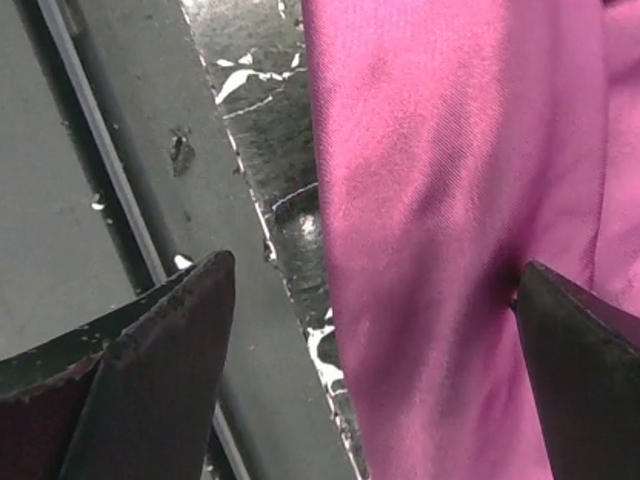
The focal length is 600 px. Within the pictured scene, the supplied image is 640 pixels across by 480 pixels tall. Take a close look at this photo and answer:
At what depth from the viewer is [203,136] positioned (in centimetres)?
17.9

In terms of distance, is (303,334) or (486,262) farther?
(303,334)

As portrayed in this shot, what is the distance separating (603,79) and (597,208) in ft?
0.112

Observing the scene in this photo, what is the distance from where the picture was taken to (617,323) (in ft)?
0.321

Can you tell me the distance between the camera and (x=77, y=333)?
10.4cm

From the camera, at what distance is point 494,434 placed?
0.538ft

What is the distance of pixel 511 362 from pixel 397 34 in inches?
3.58

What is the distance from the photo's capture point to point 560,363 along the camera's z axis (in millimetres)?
113

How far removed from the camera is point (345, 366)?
163 mm

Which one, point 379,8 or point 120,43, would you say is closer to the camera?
point 379,8

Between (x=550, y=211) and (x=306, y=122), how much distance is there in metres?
0.072

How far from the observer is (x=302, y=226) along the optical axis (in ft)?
0.592

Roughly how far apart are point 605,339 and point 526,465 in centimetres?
9.2

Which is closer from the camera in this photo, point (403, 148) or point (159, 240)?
point (403, 148)

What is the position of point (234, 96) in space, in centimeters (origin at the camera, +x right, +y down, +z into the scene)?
(-2.4, -4.1, 17.3)

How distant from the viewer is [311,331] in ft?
0.617

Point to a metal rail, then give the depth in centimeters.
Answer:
(105,140), 18.4 centimeters

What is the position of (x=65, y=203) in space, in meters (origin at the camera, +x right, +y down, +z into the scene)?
(-0.075, -0.011, 0.185)
